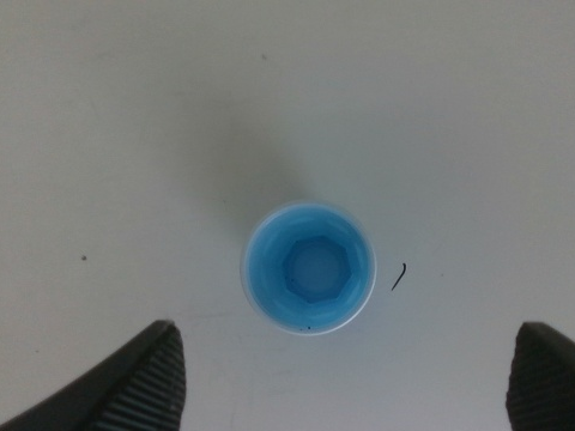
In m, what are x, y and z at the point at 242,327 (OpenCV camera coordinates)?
(-0.030, 0.076, 0.372)

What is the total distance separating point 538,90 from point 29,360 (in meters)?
0.397

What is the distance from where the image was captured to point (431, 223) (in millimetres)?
364

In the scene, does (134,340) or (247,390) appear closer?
(134,340)

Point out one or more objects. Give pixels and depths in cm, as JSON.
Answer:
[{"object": "cup", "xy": [307, 267], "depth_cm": 36.9}]

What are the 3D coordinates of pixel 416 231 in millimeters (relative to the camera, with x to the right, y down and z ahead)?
(88, 11, 365)

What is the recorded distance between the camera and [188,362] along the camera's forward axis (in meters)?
0.374

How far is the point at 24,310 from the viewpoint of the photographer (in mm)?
392

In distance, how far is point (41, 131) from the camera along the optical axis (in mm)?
406

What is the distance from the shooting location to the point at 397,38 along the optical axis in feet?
1.255

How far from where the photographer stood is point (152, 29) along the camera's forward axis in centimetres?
40.6

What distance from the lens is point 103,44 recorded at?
409 mm

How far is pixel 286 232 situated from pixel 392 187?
3.29 inches

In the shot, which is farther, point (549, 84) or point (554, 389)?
point (549, 84)

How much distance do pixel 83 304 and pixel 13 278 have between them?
5.4 centimetres

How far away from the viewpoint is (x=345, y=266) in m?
0.366

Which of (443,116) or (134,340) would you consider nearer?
(134,340)

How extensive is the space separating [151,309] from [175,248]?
4.5cm
